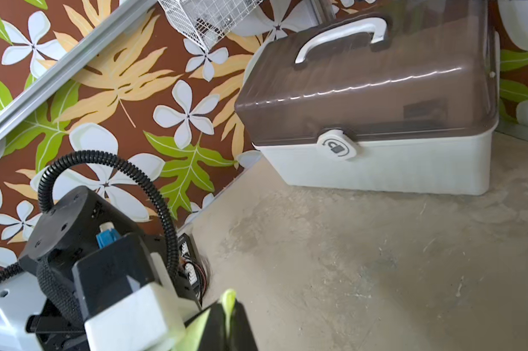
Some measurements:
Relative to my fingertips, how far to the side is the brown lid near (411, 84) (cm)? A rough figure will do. right: 20 cm
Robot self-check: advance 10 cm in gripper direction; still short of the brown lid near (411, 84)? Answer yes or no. yes
